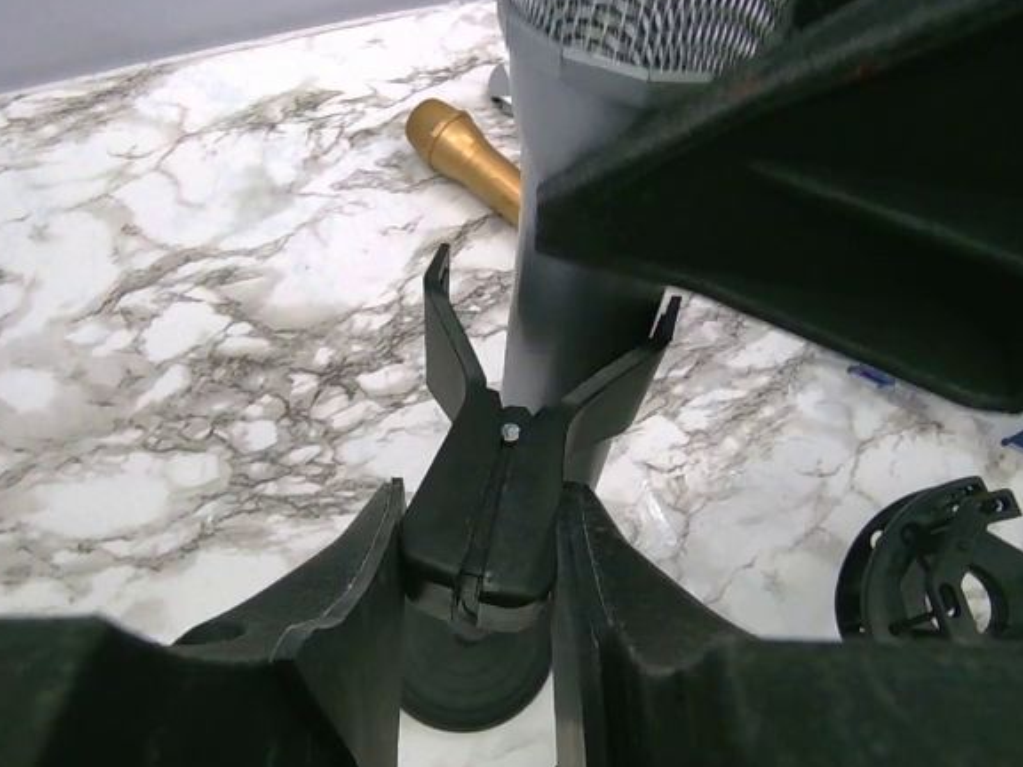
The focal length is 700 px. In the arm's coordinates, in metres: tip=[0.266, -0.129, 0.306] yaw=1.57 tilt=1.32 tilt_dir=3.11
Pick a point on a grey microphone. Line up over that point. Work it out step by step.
Grey microphone: at (602, 50)
Spot straight below the gripper: (493, 502)
Offset right in the picture ≈ 0.009 m
Offset up in the picture ≈ 0.043 m
Picture right, in the arm's axes = (cos(yaw), sin(yaw)) = (cos(1.57), sin(1.57)) = (0.001, 1.000)
Picture up, in the arm's axes = (-sin(yaw), cos(yaw)) = (-1.000, 0.001)
Move = offset right · picture right + offset up · picture up = 0.009 · (0.001, 1.000) + 0.043 · (-1.000, 0.001) = (-0.043, 0.009) m
Goal = tip + move = (0.266, -0.129) + (-0.043, 0.009) = (0.223, -0.120) m
Length of the move = √((-0.043)² + 0.009²) = 0.044 m
Lined up to begin with (within 0.02 m)? 0.044 ≥ 0.02, so no
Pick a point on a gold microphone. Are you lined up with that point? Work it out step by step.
Gold microphone: at (450, 141)
Spot straight below the gripper: (493, 502)
Offset right in the picture ≈ -0.018 m
Offset up in the picture ≈ 0.360 m
Picture right, in the arm's axes = (cos(yaw), sin(yaw)) = (cos(1.57), sin(1.57)) = (0.001, 1.000)
Picture up, in the arm's axes = (-sin(yaw), cos(yaw)) = (-1.000, 0.001)
Move = offset right · picture right + offset up · picture up = -0.018 · (0.001, 1.000) + 0.360 · (-1.000, 0.001) = (-0.360, -0.018) m
Goal = tip + move = (0.266, -0.129) + (-0.360, -0.018) = (-0.094, -0.147) m
Length of the move = √((-0.360)² + (-0.018)²) = 0.360 m
Lined up (within 0.02 m)? 0.360 ≥ 0.02, so no
